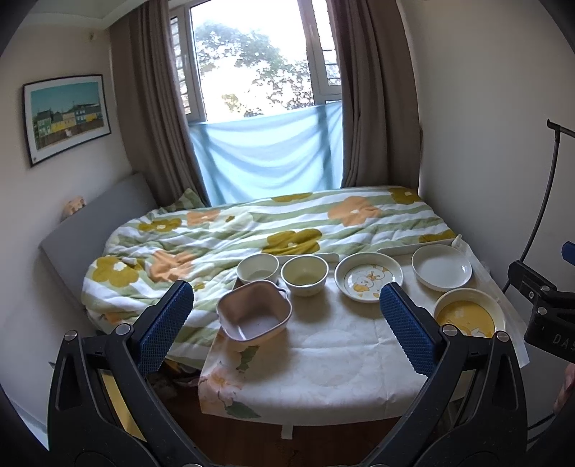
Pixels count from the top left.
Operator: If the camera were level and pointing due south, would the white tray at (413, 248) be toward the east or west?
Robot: west
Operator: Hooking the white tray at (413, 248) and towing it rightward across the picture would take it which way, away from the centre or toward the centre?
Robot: away from the centre
